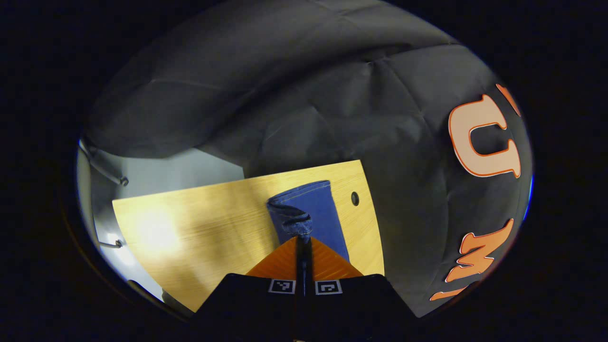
From the camera's point of view, which is nearer: the surface at (201, 149) or the surface at (327, 263)?
I'd say the surface at (327, 263).
Which sits in front relative to the camera, the surface at (376, 210) or the surface at (296, 251)?
The surface at (296, 251) is the nearer one.
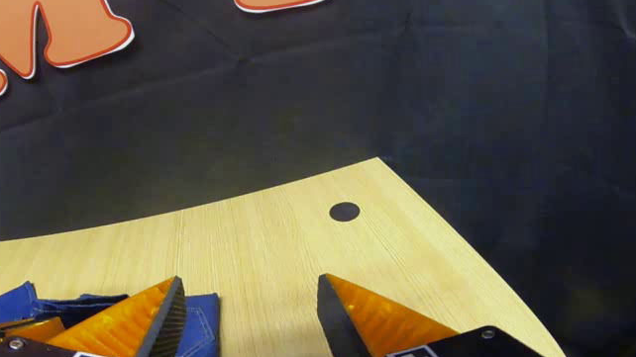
From the camera's point of view, which is nearer: the surface at (260, 213) or the surface at (383, 288)?
I'd say the surface at (383, 288).
Which sits in front relative to the camera, the surface at (55, 79) or the surface at (70, 249)?
The surface at (55, 79) is the nearer one.
